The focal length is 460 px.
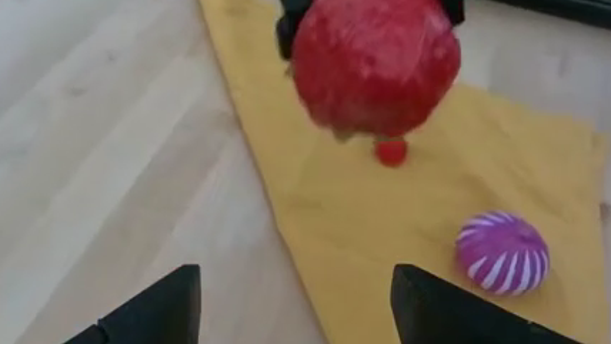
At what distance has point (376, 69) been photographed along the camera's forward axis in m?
0.078

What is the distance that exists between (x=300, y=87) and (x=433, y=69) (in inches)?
1.02

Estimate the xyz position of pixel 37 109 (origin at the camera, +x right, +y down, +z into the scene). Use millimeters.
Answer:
(-231, -55, 381)

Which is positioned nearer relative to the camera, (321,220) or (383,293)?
(383,293)

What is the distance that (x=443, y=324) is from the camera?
84 mm

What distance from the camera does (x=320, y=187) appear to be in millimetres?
350

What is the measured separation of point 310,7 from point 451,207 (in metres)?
0.285

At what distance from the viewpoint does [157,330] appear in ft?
0.227

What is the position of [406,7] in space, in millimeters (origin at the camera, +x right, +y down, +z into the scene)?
(17, -28, 84)

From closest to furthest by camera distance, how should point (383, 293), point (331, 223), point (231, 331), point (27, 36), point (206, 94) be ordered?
point (231, 331)
point (383, 293)
point (331, 223)
point (206, 94)
point (27, 36)

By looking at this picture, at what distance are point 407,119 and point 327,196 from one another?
0.874ft

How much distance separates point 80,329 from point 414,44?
0.272m

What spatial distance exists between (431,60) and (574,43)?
0.516m

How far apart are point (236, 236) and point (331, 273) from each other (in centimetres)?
7.2

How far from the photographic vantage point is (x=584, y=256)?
33.8 cm

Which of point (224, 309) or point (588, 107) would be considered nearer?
point (224, 309)

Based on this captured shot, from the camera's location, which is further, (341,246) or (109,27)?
(109,27)

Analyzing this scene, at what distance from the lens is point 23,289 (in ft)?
0.916

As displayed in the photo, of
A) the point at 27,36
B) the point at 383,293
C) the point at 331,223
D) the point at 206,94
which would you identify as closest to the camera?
the point at 383,293

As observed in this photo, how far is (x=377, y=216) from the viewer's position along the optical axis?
339 mm

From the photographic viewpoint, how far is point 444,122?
409 millimetres

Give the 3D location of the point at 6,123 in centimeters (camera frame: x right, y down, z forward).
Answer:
(-25.2, -4.2, 36.7)

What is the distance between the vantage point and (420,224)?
33.9 centimetres
